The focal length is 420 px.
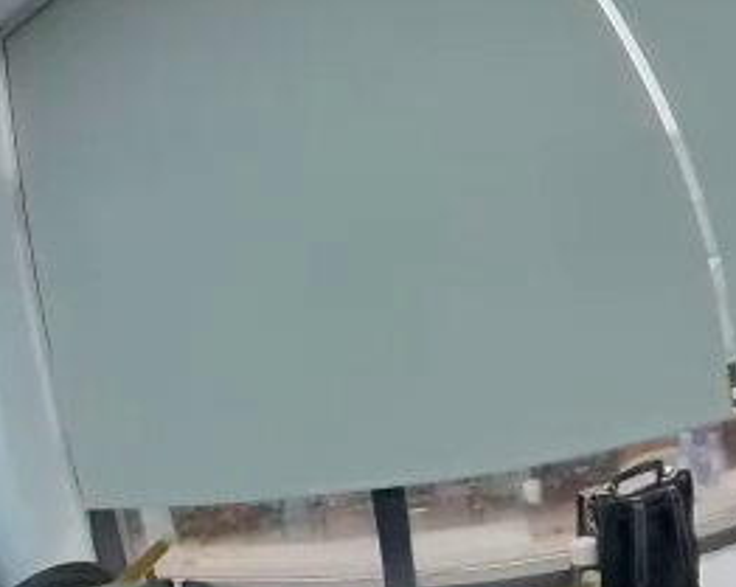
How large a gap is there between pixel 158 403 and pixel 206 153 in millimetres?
670

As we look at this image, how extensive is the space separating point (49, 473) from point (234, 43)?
1342 mm

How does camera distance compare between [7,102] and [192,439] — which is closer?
[192,439]

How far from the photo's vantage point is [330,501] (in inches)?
46.95

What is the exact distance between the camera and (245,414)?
96.0 centimetres

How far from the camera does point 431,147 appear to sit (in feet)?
3.299

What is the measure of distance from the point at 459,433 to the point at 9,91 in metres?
1.786

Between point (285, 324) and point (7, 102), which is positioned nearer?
point (285, 324)

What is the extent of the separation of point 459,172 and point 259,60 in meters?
0.564

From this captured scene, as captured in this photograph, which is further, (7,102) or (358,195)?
(7,102)

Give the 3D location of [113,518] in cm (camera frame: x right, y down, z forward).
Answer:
(-79.0, 74.6, 108.8)

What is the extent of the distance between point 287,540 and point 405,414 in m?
0.636

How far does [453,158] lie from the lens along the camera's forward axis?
1.000m

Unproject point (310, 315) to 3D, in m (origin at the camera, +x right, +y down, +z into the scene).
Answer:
(-0.127, 0.049, 0.978)

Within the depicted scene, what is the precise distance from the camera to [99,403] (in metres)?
0.981

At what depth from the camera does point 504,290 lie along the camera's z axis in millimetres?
966

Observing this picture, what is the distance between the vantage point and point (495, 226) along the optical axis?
38.63 inches

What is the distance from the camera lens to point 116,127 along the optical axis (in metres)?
1.066

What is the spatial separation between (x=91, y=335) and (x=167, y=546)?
0.690 meters

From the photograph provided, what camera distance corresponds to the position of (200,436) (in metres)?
0.958

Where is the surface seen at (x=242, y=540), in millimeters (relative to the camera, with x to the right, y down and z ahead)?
(-354, 803, 1199)
